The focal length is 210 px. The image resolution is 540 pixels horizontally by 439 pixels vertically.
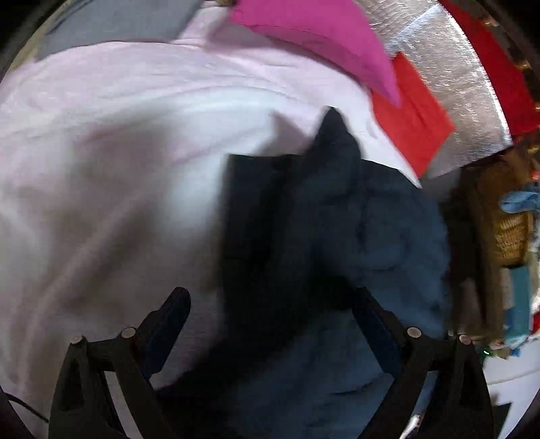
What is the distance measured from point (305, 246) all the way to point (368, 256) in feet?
0.200

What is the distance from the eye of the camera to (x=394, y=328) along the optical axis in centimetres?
7.1

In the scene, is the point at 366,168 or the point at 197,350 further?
the point at 366,168

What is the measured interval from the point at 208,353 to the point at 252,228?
8.6 cm

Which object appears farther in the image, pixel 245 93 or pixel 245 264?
pixel 245 93

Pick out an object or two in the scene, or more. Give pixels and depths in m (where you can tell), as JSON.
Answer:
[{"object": "red cushion", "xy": [411, 114], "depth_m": 0.524}, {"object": "magenta cushion", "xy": [321, 40]}, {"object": "pale pink fleecy blanket", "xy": [101, 168], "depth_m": 0.105}, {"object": "dark navy garment", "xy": [337, 243], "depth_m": 0.122}]

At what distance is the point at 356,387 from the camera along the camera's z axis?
116 millimetres

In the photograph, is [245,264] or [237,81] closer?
[245,264]

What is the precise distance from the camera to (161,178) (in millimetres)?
129

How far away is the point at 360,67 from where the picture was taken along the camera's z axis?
0.897 ft

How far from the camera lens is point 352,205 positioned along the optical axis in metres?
0.134

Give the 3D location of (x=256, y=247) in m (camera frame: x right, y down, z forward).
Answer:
(-0.008, 0.010, 0.129)

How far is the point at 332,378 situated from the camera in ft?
0.351

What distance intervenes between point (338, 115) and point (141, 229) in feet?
0.607

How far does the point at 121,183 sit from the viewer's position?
11.2cm

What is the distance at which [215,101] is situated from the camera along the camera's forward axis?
182 mm

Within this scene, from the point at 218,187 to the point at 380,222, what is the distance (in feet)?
0.442

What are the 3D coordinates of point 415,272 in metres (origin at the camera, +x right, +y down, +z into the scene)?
(0.139, 0.039, 0.160)
